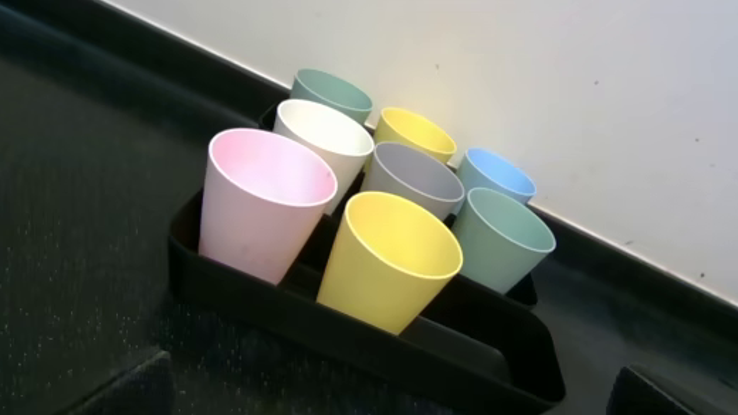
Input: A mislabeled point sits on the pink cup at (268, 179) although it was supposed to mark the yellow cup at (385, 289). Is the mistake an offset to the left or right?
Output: Left
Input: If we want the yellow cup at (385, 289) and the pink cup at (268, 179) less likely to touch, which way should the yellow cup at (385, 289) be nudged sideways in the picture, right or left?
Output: Right
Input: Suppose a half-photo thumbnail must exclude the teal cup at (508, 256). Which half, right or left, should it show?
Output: Left
